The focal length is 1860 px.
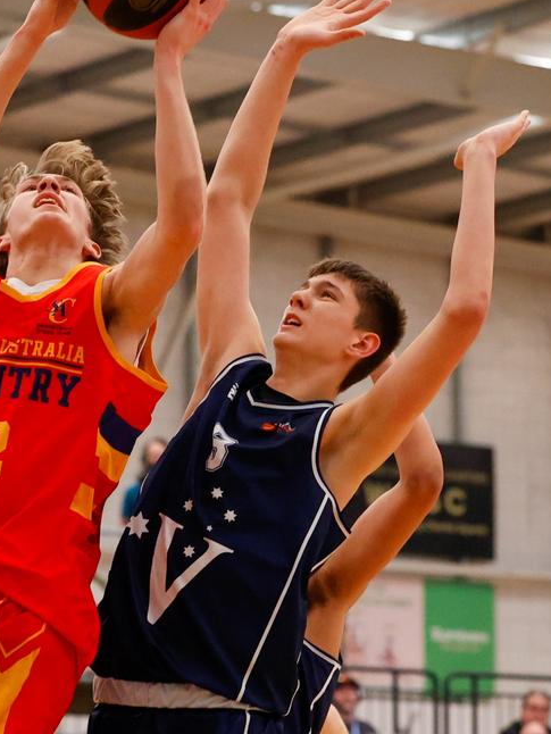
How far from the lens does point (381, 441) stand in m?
4.21

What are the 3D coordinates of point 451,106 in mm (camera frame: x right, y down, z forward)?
(1693, -2507, 17881)

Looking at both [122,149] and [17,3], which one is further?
[122,149]

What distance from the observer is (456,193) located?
2121 centimetres

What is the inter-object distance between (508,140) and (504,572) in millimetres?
17538

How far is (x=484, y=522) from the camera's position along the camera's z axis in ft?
70.8

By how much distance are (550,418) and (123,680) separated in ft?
61.0

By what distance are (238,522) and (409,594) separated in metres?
16.8

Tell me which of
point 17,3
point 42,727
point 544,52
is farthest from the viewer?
point 544,52

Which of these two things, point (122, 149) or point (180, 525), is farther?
point (122, 149)

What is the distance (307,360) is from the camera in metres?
4.48

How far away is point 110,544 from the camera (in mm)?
18518

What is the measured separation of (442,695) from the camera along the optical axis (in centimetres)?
1983

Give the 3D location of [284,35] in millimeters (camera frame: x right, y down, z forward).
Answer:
(22, -806, 4519)

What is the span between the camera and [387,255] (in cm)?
2143

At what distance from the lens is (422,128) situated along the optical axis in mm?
18768

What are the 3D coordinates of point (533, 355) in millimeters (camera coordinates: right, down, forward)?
(3106, -144, 22413)

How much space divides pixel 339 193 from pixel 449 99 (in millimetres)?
4793

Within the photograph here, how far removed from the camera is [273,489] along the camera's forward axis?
13.8 feet

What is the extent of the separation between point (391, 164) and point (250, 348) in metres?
14.8

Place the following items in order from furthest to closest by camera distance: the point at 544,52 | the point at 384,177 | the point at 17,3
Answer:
1. the point at 384,177
2. the point at 544,52
3. the point at 17,3

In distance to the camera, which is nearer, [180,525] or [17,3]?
[180,525]

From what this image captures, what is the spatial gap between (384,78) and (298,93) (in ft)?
6.92
